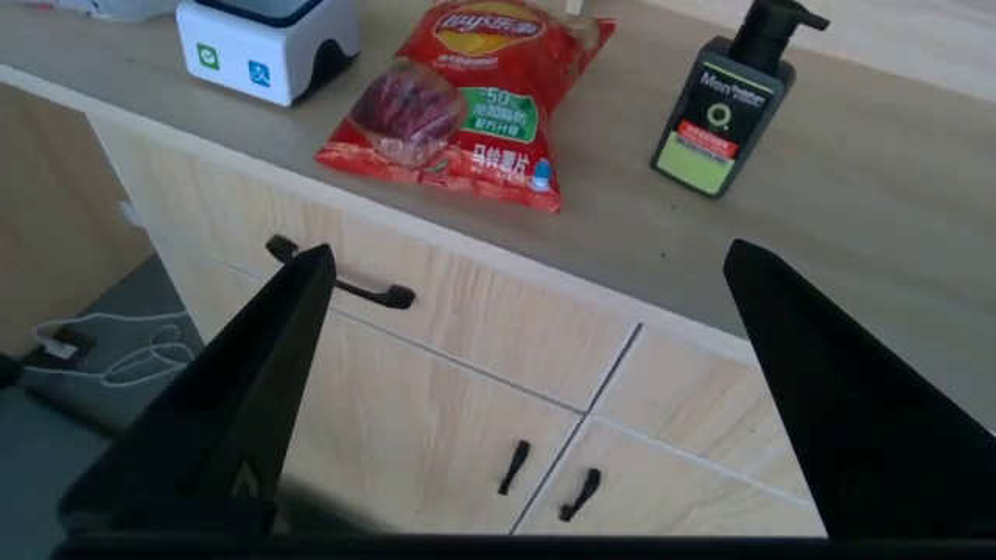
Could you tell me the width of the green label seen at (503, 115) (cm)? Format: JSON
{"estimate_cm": 4.6}
